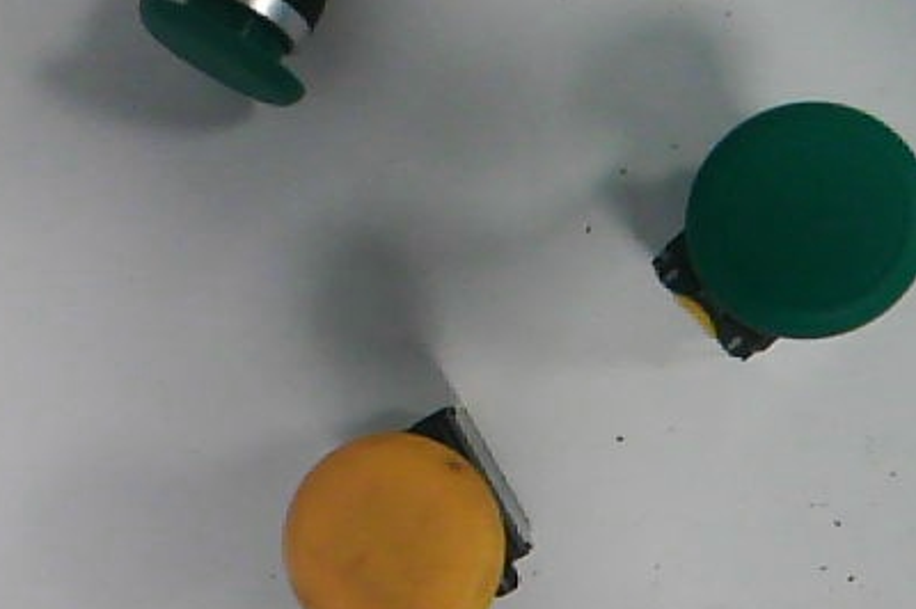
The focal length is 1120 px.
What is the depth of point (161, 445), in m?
0.277
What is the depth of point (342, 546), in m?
0.190
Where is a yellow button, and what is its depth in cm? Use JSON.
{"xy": [397, 536], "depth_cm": 18.9}
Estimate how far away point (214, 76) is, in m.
0.250
